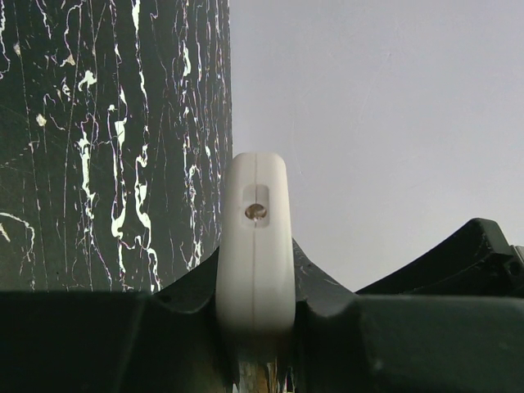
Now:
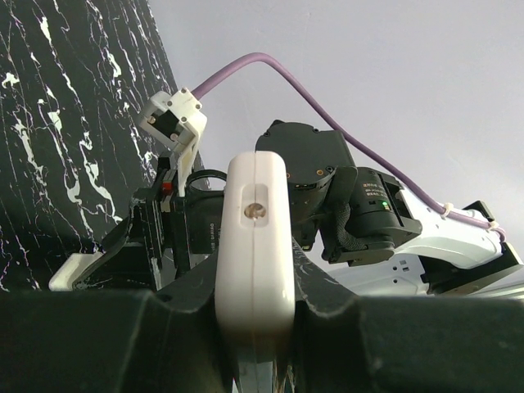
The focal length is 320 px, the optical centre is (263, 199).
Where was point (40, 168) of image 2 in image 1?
[92, 196]
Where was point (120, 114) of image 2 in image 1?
[179, 121]
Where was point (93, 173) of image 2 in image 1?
[141, 197]
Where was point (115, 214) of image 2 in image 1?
[149, 247]
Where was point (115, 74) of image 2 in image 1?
[185, 73]
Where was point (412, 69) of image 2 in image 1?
[474, 145]
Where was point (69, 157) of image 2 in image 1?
[122, 179]
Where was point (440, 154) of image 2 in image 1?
hidden
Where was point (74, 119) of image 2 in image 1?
[137, 129]
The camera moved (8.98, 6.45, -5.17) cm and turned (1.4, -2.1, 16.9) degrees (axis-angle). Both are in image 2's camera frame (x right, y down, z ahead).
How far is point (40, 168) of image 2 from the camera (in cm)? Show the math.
Match in image 1: (92, 196)
Lens distortion: small
Corrected for the turn = (92, 196) rotated by (-1.4, 2.1, -16.9) degrees = (114, 251)
Shift in y = 251 - 168 = 83 px
Pixels from centre = 251 - 199 = 52 px
Depth = (focal length * move down - pixels from centre * move ahead) / shift = (320 * 6.45 - 52 * (-5.17)) / 83 = (2064 - (-268.84)) / 83 = 2332.84 / 83 = 28.1 cm
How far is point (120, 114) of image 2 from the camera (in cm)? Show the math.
Match in image 1: (179, 121)
Lens distortion: small
Corrected for the turn = (179, 121) rotated by (-1.4, 2.1, -16.9) degrees = (174, 155)
Shift in x = 174 - 120 = 54 px
Pixels from centre = 174 - 263 = -89 px
Depth = (focal length * move right - pixels from centre * move ahead) / shift = (320 * 8.98 - (-89) * (-5.17)) / 54 = (2873.6 - 460.13) / 54 = 2413.47 / 54 = 44.7 cm
